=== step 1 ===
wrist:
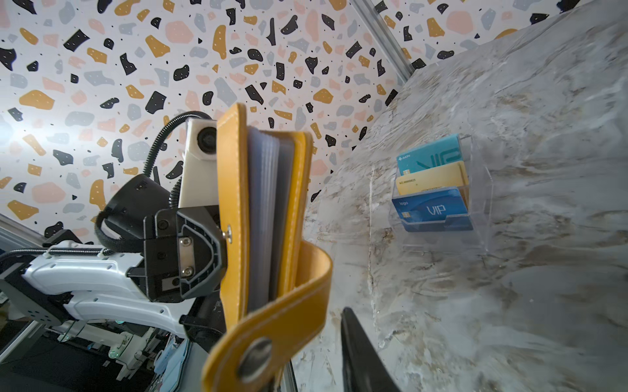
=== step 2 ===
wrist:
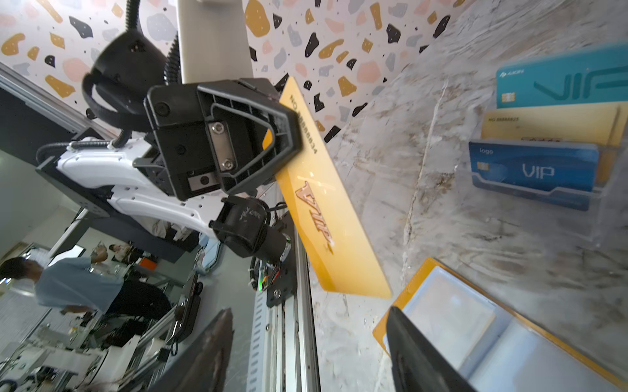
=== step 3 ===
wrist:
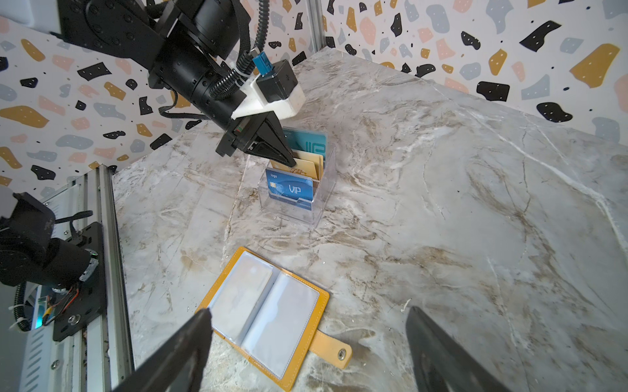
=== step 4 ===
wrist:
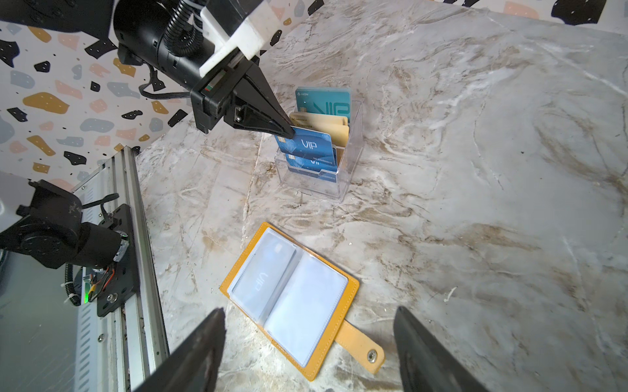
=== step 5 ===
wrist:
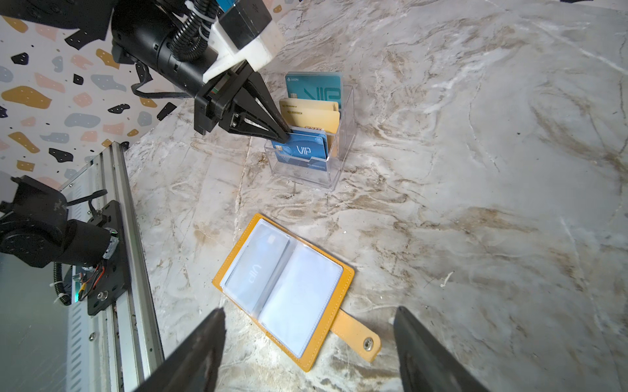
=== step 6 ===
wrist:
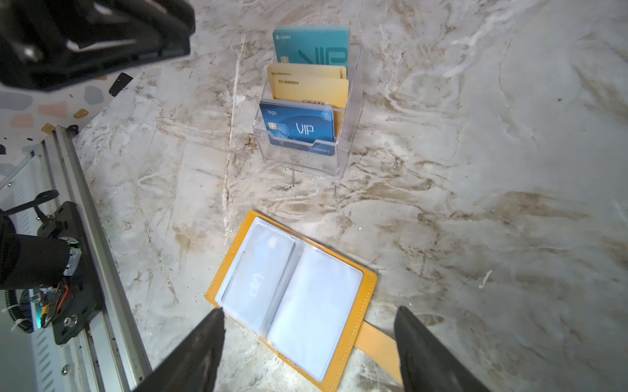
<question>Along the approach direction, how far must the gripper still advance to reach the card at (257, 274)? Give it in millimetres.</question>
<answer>109 millimetres.</answer>
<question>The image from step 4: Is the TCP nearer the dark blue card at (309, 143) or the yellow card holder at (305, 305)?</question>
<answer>The yellow card holder.</answer>
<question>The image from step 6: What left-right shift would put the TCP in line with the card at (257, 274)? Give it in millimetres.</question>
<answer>52 millimetres to the left.</answer>
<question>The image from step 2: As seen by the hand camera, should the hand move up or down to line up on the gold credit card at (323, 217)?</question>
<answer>Up.</answer>
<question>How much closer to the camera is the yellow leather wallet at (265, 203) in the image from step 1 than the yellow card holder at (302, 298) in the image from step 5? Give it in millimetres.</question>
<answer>161 millimetres.</answer>
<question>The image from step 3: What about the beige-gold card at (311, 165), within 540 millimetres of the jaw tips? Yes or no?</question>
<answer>Yes.</answer>
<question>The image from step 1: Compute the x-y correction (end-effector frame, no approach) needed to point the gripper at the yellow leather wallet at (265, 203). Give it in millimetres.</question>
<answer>15 millimetres to the left, 48 millimetres up.</answer>
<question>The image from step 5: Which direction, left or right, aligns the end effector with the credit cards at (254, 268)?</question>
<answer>Left.</answer>
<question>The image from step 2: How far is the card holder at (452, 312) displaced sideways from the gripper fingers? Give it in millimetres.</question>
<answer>131 millimetres to the right.</answer>
